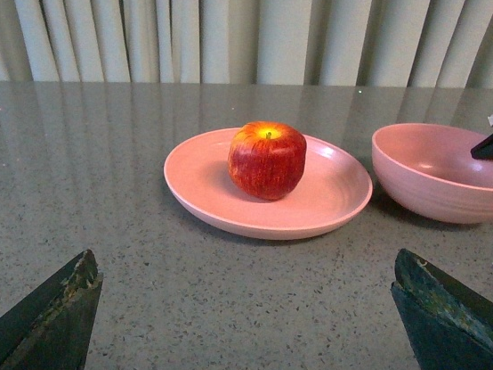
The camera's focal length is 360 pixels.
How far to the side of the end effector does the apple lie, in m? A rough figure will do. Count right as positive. 0.04
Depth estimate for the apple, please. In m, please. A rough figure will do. 0.30
